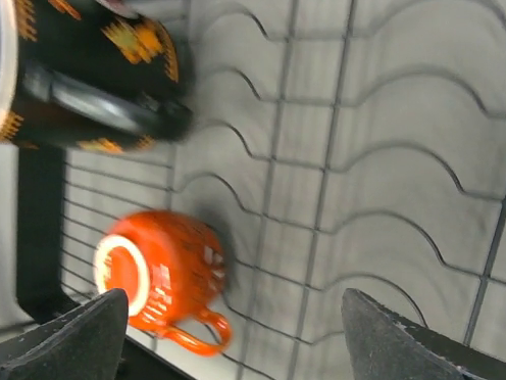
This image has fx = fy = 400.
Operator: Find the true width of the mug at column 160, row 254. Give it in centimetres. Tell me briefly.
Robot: Something like 8.2 cm.
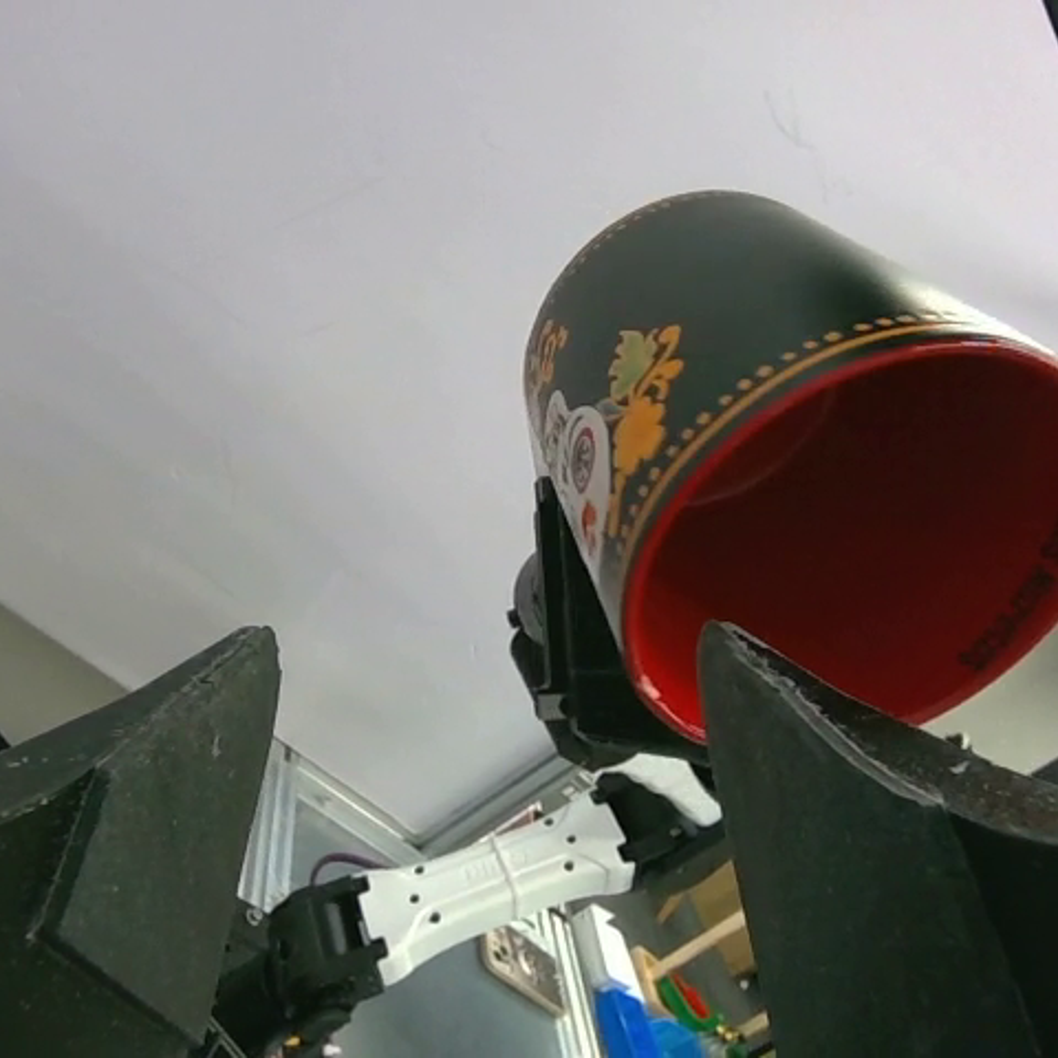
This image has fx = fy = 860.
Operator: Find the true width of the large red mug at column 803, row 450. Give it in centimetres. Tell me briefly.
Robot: Something like 13.6 cm.
